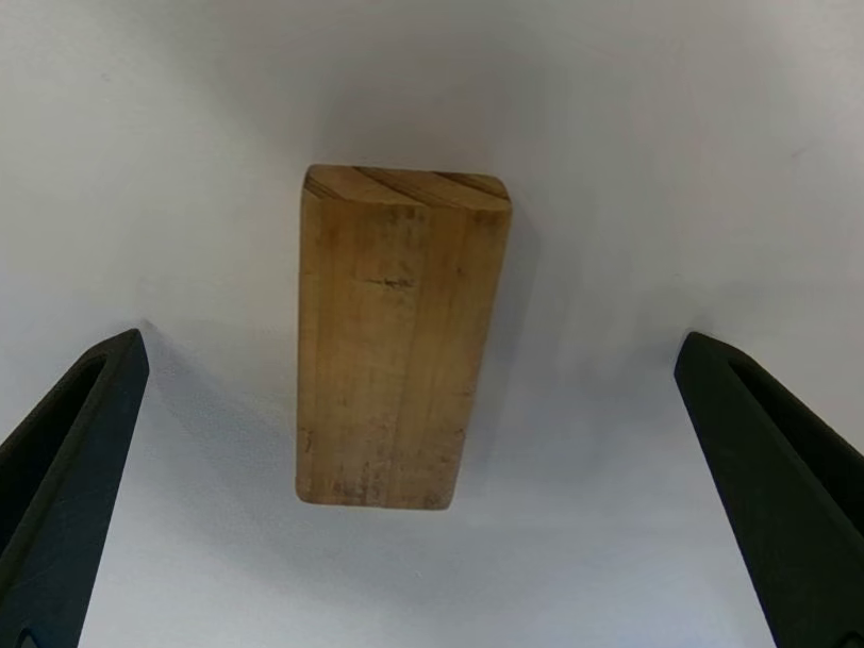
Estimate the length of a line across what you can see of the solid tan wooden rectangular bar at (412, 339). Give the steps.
Actual size: about 3.0 cm
Opposite edges: (299, 332), (483, 344)
Size in pixels = sqrt((483 - 299)^2 + (344 - 332)^2) = 184 px
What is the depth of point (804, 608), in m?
0.086
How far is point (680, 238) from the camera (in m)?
0.119
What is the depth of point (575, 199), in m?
0.115
